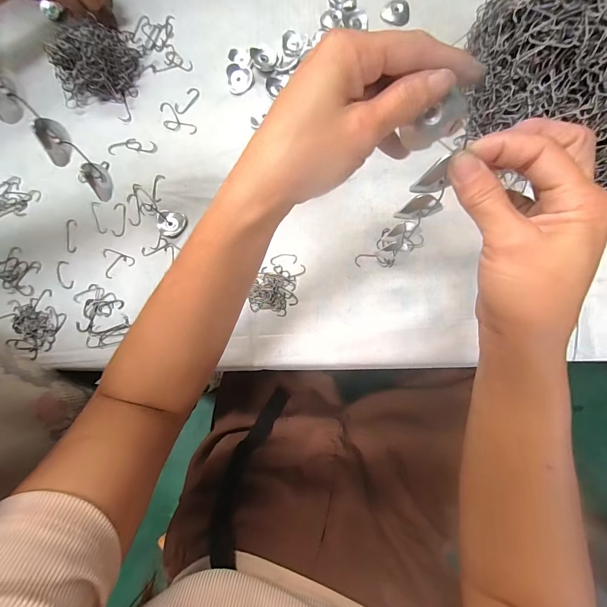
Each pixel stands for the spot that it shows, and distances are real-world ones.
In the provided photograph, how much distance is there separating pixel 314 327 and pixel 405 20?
0.423 m

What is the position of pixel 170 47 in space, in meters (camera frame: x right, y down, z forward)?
(-0.181, -0.349, 0.437)

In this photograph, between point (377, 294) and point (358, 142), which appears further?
point (377, 294)

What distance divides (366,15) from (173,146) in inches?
12.08

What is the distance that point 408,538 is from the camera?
37.4 centimetres

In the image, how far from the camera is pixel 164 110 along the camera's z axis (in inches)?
16.77

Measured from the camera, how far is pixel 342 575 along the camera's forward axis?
0.313 metres

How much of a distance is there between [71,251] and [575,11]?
0.598 meters

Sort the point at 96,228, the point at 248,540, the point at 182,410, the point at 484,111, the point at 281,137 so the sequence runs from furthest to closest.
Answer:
the point at 96,228 → the point at 484,111 → the point at 248,540 → the point at 182,410 → the point at 281,137

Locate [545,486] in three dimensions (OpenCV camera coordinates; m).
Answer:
(0.143, 0.108, 0.189)

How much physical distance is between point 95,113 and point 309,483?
0.550 metres

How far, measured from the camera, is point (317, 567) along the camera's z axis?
0.309 meters

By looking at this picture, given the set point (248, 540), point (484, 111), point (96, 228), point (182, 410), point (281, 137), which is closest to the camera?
point (281, 137)

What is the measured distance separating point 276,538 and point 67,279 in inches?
15.41

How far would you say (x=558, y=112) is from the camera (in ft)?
1.090

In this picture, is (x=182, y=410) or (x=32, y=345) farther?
(x=32, y=345)

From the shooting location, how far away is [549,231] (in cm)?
15.6

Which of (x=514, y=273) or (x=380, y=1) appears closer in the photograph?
(x=514, y=273)

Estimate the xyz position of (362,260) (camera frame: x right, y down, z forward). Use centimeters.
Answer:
(7.2, -5.2, 39.0)

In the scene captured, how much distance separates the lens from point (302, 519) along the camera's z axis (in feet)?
1.111

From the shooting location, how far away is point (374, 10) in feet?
1.398

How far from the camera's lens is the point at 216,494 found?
0.366 meters

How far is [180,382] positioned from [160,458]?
6.3 centimetres
